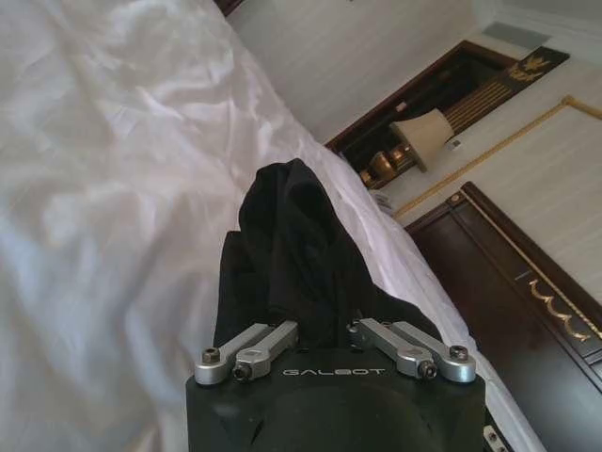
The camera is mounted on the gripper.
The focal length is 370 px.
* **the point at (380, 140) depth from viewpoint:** 384 centimetres.
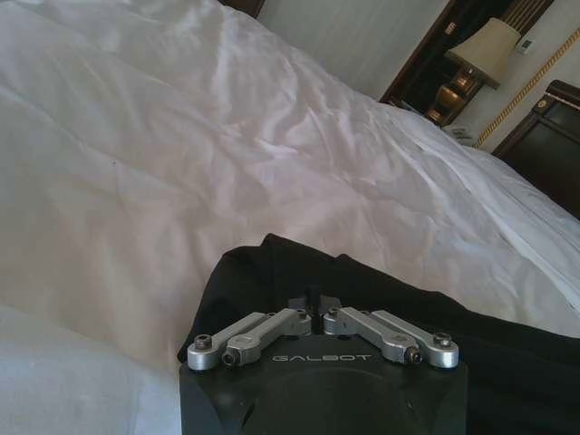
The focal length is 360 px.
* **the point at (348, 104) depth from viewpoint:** 117 centimetres.
